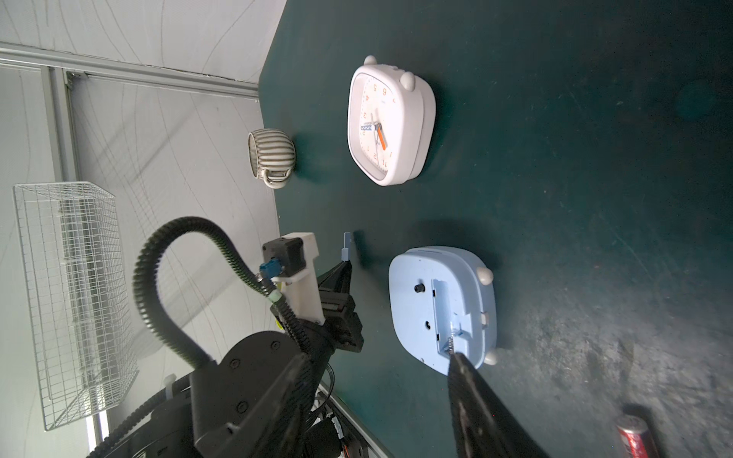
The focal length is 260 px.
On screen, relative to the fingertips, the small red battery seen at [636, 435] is lower.
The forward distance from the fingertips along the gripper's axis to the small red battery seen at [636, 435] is 12 millimetres.
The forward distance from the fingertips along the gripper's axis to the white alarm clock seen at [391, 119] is 165 millimetres.
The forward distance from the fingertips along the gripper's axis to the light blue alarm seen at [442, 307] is 92 millimetres.
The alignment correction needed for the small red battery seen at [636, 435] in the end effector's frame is 137 millimetres to the right and 64 millimetres down.
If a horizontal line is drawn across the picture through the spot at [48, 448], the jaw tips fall above it.
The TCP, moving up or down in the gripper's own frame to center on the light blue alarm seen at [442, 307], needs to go 57 millimetres down.
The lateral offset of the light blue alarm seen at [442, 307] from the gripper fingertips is 54 millimetres to the right.
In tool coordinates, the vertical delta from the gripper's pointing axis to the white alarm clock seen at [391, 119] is 65 millimetres up.
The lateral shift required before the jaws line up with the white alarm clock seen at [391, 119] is 14 millimetres to the right.
